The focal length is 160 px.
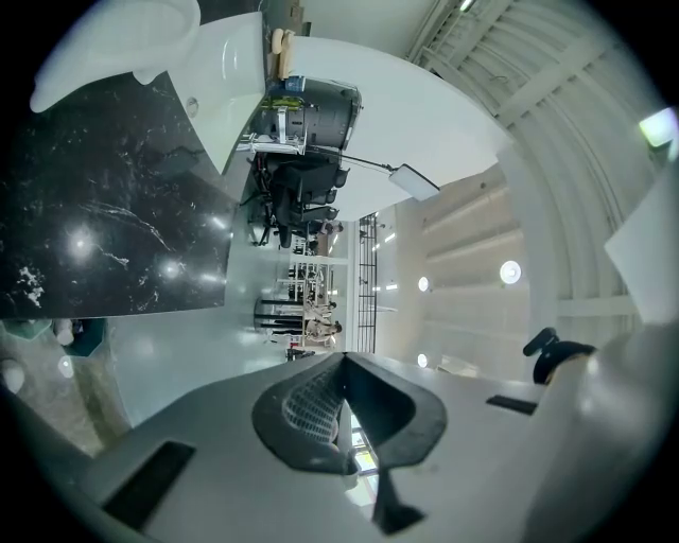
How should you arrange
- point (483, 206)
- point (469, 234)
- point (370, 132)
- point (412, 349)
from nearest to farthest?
point (370, 132) < point (483, 206) < point (469, 234) < point (412, 349)

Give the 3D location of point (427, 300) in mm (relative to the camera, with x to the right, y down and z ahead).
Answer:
(3932, 1200, 6933)

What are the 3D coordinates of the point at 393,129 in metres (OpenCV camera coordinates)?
(0.564, -1.629, 1.387)

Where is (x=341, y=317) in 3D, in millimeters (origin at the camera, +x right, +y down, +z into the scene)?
(-68, 1864, 6844)

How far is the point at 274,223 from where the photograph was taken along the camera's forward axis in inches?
90.96

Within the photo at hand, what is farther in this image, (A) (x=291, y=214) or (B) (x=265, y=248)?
(B) (x=265, y=248)

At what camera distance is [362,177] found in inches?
96.28

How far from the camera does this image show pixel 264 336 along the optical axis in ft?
8.78

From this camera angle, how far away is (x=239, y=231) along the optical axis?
1540 millimetres

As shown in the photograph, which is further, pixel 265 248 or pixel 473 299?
pixel 473 299

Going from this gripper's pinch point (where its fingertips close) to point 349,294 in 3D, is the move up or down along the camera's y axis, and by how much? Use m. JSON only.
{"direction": "down", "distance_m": 0.754}

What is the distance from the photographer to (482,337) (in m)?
4.11

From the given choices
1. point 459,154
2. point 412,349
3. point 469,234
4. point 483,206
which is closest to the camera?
point 459,154

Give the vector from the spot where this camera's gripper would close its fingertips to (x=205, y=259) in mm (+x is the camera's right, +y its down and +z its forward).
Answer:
(-300, -87, 169)

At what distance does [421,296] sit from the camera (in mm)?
7159

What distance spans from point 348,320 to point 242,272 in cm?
533.7

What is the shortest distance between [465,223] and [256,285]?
7071mm

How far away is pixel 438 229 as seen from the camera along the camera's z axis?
21.383 feet

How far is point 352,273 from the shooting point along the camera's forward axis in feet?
22.16

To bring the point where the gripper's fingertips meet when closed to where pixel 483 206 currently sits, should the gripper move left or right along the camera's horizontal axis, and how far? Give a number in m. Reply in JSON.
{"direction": "right", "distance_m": 4.938}

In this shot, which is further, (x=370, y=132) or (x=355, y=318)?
(x=355, y=318)

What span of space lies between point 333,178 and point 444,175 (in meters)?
2.05

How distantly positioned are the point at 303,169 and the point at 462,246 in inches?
247.65

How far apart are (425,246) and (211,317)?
8.35m

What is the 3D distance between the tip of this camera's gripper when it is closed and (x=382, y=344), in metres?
7.96

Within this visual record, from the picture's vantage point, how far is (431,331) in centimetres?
639.5

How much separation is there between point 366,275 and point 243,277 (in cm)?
606.9
